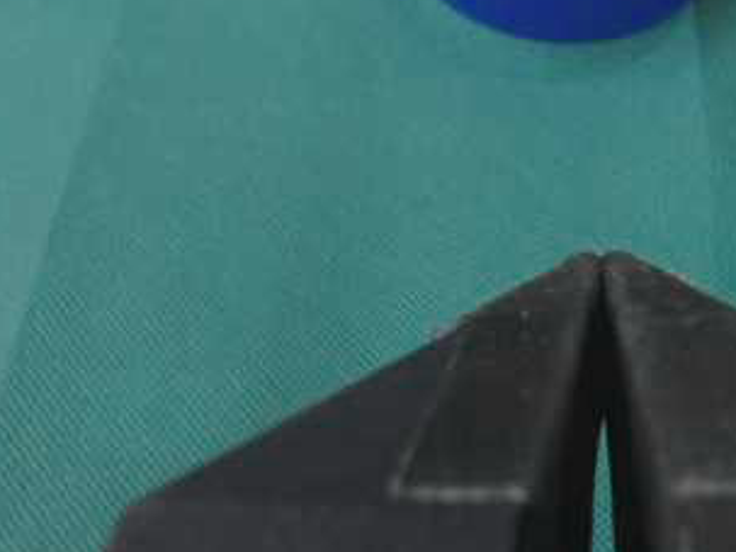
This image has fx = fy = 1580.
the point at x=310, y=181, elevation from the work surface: 0 cm
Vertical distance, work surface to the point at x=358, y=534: 18 cm
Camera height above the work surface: 24 cm
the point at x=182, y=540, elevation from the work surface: 18 cm
